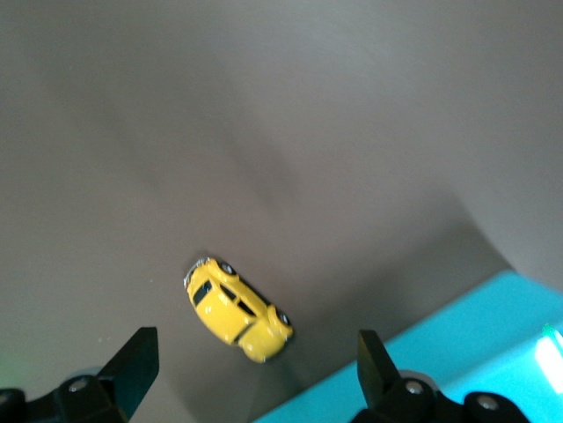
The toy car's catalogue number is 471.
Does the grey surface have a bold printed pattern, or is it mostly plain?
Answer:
Mostly plain
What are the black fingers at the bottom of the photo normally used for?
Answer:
Gripping and picking up objects
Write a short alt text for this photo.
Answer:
A small yellow toy car sits on a grey surface near a bright blue object, with black gripper fingers at the bottom edge.
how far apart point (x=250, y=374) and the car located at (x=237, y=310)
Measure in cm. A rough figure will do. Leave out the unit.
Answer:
9
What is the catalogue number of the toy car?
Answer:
The toy car's catalogue number is 471.
